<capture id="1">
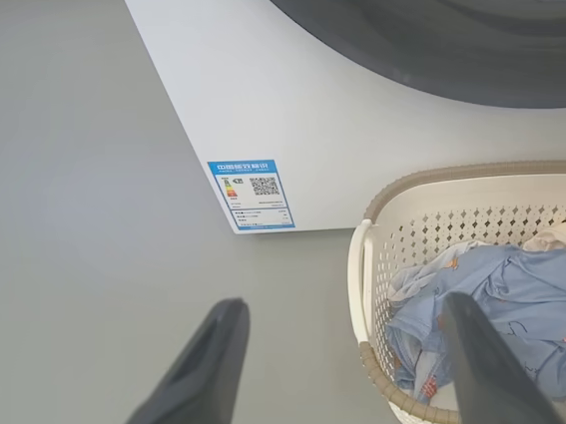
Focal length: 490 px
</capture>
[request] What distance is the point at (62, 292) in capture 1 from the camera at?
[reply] 58.5 centimeters
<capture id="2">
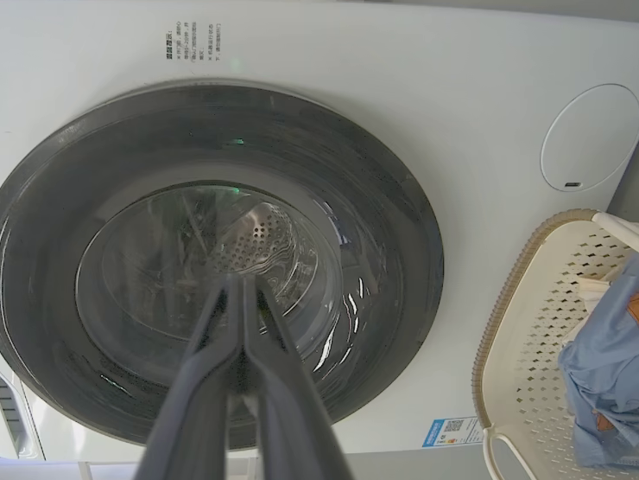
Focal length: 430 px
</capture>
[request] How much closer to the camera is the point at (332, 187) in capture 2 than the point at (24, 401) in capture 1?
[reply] 13.2 centimeters
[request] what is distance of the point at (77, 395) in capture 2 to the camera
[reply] 45.0 centimeters
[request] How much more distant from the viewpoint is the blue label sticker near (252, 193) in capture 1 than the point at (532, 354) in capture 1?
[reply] 13.3 centimeters
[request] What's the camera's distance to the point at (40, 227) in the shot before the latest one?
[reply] 65.3 centimeters
